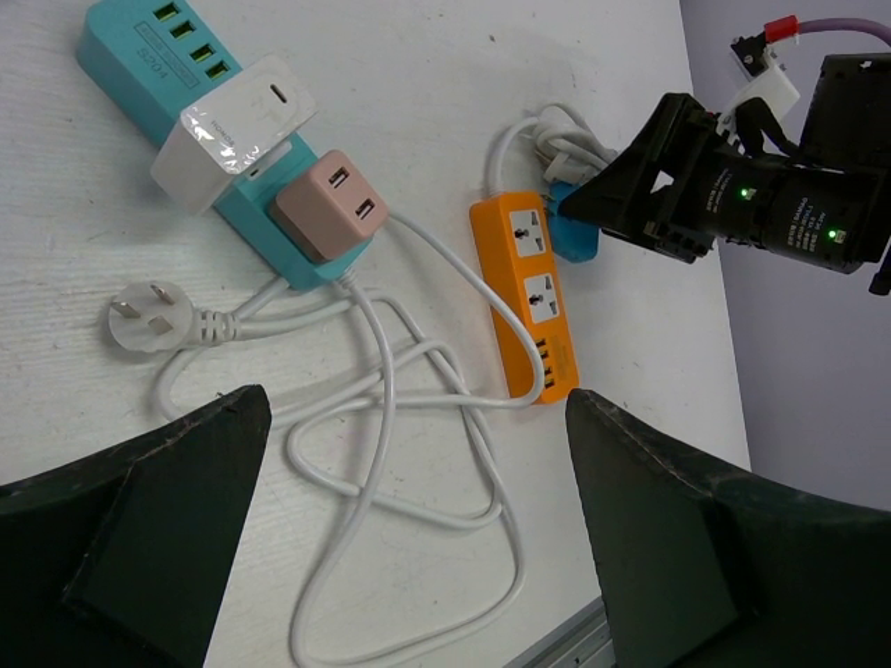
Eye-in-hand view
- the white charger tip-to-tip length (mm): 75
- nearest pick (the white charger, the teal power strip): white charger
- 3D distance between the white charger at pixel (x=248, y=114) and the teal power strip at pixel (x=149, y=52) (mm): 79
